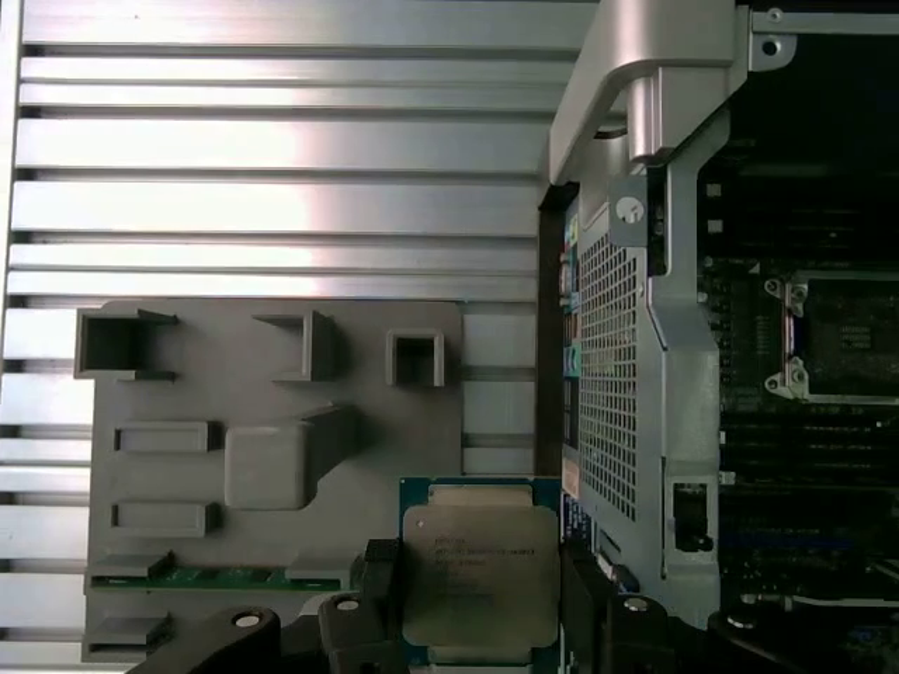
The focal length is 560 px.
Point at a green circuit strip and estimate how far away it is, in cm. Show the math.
Pixel: (183, 576)
Edges: (93, 577), (337, 580)
Apparent span = √((337 - 93)² + (580 - 577)²) = 244 px
Actual span ≈ 13.5 cm
Distance = focal length × actual span / apparent span = 560 × 13.5 / 244 = 31.0 cm
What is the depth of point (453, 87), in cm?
34.6
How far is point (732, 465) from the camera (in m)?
0.310
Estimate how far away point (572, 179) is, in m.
0.279
